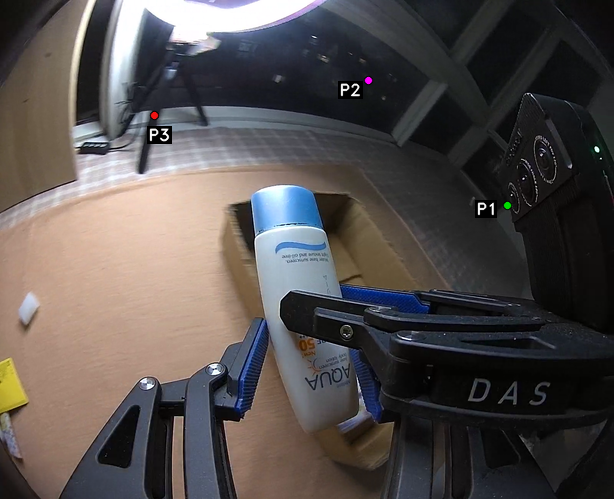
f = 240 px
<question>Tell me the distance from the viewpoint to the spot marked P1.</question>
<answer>About 1006 millimetres.</answer>
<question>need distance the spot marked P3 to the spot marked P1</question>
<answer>It comes to 1612 millimetres.</answer>
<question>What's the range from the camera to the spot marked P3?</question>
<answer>Close to 240 millimetres.</answer>
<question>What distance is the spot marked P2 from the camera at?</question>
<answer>Its depth is about 527 millimetres.</answer>
